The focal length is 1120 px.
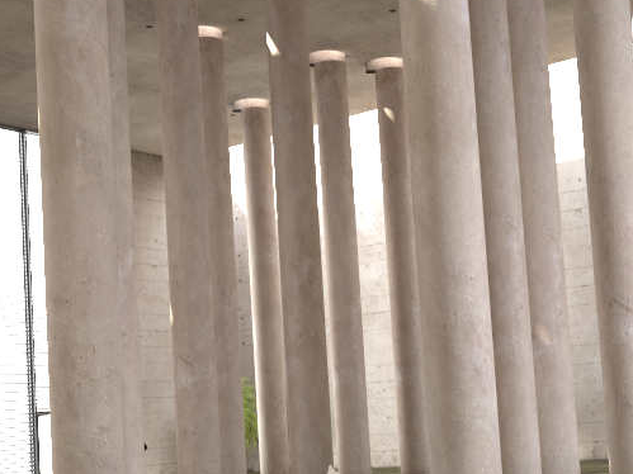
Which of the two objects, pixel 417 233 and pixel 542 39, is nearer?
pixel 417 233

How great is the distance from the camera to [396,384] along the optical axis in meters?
27.6

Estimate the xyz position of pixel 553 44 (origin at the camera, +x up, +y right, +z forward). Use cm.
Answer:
(478, 592, 2820)

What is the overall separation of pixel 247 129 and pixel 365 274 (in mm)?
6243

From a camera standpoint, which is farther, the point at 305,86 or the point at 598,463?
the point at 598,463

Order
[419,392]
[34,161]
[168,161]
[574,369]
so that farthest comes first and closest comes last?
[34,161]
[574,369]
[419,392]
[168,161]

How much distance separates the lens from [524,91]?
1997cm

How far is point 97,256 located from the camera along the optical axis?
40.9 ft

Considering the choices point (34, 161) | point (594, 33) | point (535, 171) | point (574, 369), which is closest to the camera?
point (594, 33)

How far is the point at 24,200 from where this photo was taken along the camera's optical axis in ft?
108

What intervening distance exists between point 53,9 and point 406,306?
16181mm

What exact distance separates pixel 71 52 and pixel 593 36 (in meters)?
7.25

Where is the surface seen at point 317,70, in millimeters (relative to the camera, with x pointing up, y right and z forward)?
(4064, 49, 28004)

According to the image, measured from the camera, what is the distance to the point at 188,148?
21586 millimetres

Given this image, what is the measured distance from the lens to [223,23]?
2571 centimetres

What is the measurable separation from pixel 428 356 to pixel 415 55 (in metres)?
3.41

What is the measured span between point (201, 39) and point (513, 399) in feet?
40.1

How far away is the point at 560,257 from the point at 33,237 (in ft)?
60.6

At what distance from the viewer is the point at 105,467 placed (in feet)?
39.7

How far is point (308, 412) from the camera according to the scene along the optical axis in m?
20.6

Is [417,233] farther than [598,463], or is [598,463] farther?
[598,463]

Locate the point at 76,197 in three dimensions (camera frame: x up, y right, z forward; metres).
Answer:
(0.42, -2.60, 12.51)

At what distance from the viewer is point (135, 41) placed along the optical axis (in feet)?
87.2
